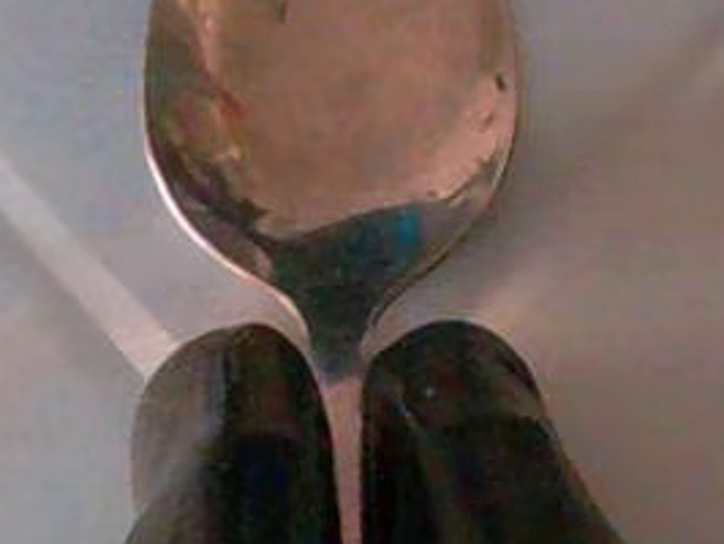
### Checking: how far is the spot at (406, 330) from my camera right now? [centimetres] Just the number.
10.9

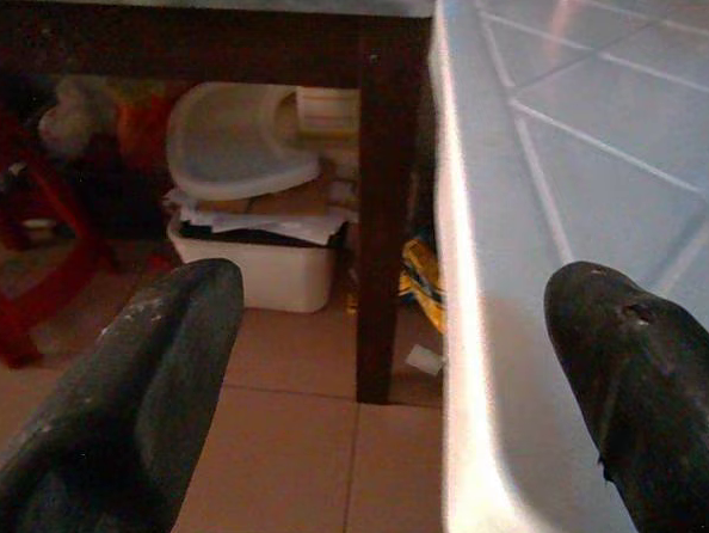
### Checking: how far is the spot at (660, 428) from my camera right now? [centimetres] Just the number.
6.4

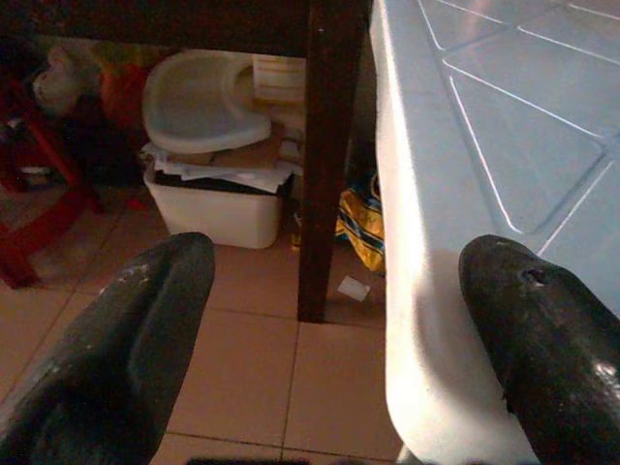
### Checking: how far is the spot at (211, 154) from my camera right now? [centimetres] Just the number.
85.8

